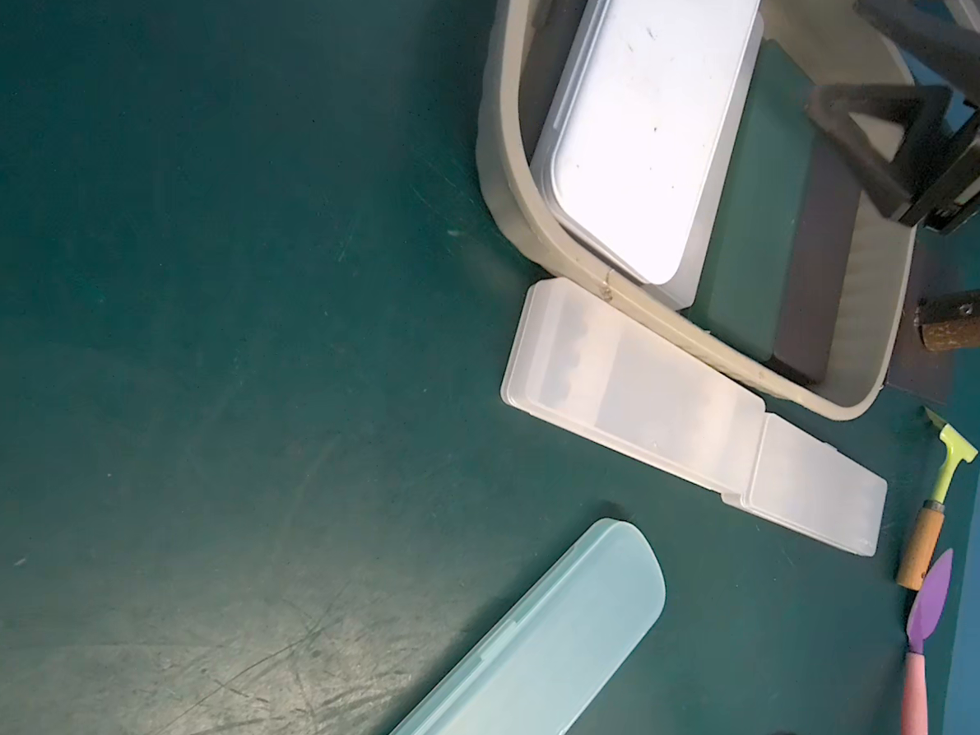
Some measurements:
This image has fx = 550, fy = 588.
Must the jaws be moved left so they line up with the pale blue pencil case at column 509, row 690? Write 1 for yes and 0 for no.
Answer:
1
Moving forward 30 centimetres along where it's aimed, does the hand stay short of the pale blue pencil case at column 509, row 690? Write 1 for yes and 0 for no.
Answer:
0
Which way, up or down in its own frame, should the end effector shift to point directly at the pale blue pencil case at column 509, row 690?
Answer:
down
